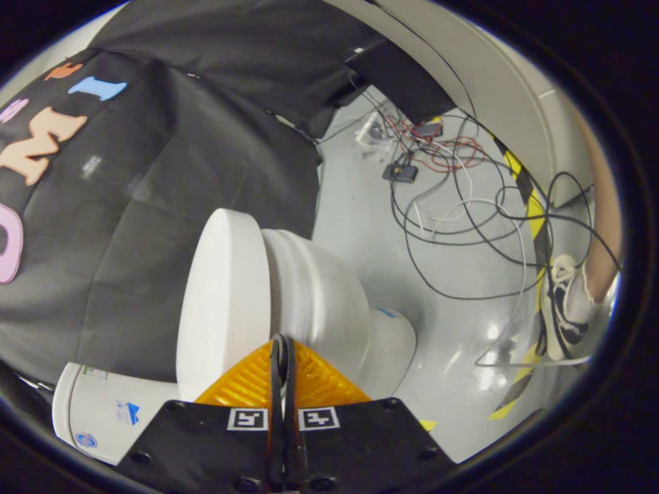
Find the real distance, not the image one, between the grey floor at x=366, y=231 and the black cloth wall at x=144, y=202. 704 mm
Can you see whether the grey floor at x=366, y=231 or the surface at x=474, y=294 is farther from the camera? the grey floor at x=366, y=231
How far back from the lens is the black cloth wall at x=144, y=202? 557 mm
